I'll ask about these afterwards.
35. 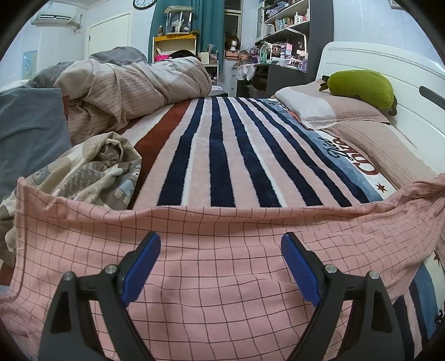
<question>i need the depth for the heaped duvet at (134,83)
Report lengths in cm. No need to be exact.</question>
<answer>~43 cm</answer>
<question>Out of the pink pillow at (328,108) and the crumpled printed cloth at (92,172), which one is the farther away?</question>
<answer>the pink pillow</answer>
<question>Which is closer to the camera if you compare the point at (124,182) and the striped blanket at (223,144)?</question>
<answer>the point at (124,182)</answer>
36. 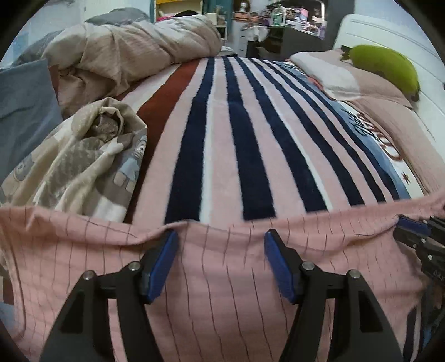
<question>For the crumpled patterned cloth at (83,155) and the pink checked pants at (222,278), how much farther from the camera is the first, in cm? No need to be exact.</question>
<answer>~3 cm</answer>
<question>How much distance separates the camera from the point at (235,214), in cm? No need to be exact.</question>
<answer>~16 cm</answer>
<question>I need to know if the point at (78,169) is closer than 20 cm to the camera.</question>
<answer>yes</answer>
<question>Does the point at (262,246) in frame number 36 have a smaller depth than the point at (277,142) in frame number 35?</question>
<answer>yes</answer>
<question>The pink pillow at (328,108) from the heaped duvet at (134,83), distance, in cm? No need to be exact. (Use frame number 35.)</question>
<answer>~72 cm</answer>
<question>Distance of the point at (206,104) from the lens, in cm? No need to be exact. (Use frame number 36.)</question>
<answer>~31 cm</answer>
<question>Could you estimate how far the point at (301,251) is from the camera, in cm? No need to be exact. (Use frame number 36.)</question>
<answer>~12 cm</answer>
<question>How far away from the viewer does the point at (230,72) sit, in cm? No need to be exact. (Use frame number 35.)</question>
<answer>~226 cm</answer>
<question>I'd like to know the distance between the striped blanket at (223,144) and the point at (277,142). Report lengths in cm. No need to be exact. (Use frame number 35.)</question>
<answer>~15 cm</answer>
